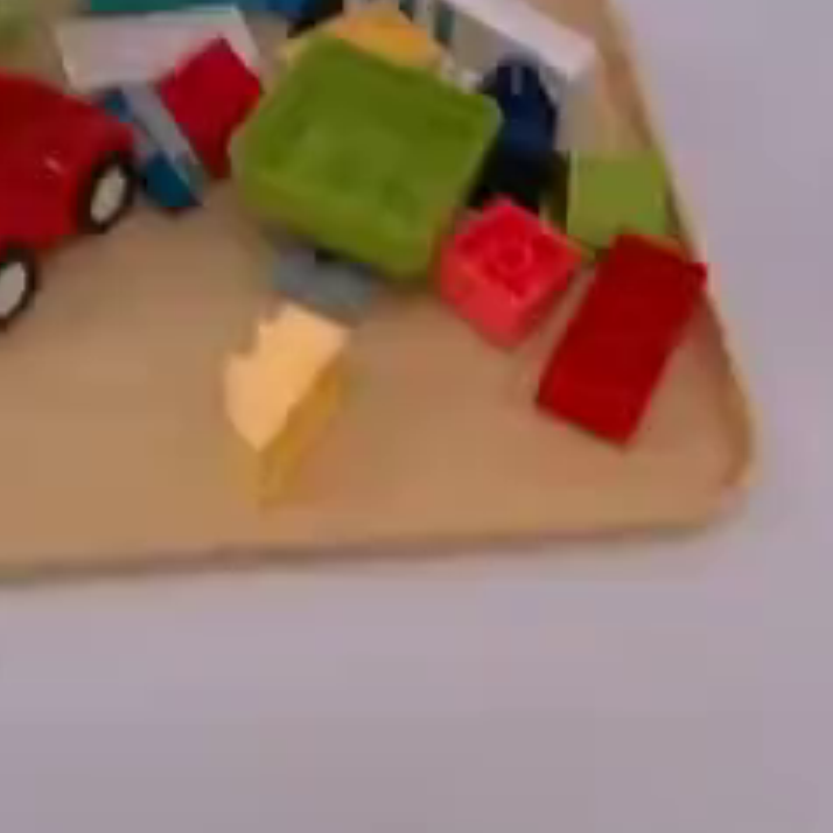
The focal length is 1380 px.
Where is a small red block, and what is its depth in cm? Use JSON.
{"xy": [607, 362], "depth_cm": 40.5}
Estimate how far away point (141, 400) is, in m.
0.405
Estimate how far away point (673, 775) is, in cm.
36.7
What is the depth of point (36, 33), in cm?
47.8
